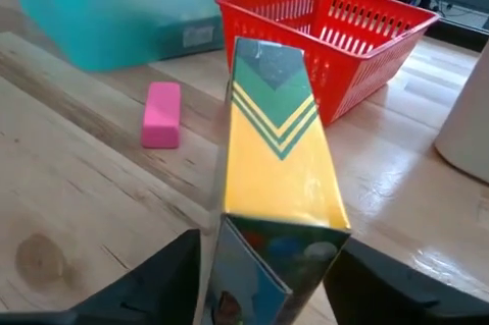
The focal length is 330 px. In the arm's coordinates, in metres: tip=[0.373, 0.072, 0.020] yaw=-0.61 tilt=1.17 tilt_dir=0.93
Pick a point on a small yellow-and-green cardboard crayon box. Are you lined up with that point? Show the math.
Small yellow-and-green cardboard crayon box: pixel (280, 173)
Going straight down, the gripper lands at: (264, 241)
Offset right in the picture: about -0.003 m
Offset up in the picture: about -0.010 m (as if seen from straight overhead; perspective puts the point's pixel above the landing spot)
Picture right, in the arm's axes = (cos(yaw), sin(yaw)) = (cos(-0.61), sin(-0.61)) = (0.820, -0.573)
Picture up, in the arm's axes = (-sin(yaw), cos(yaw)) = (0.573, 0.820)
Move = offset right * picture right + offset up * picture up = -0.003 * (0.820, -0.573) + (-0.010) * (0.573, 0.820) = (-0.008, -0.006) m
Target = tip + move = (0.373, 0.072) + (-0.008, -0.006) = (0.365, 0.066) m
Distance to move = sqrt((-0.008)^2 + (-0.006)^2) = 0.010 m
Lined up (within 0.02 m)? 0.010 < 0.02, so yes
